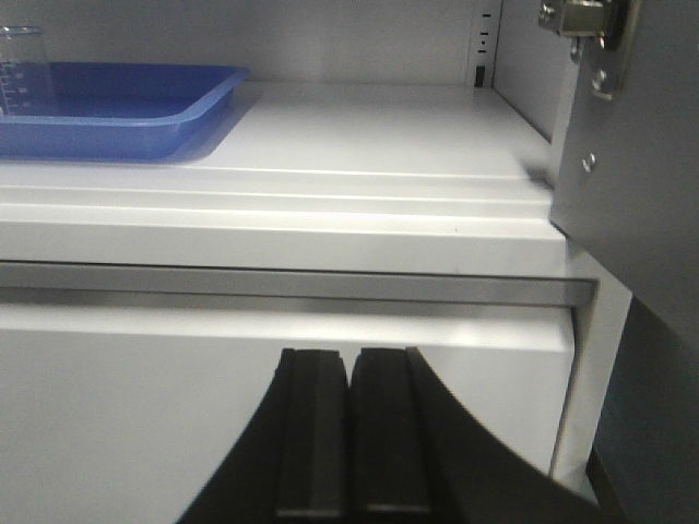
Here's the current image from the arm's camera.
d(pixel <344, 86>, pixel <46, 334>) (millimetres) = 440
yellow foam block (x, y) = no yellow foam block in this image
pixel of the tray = <132, 109>
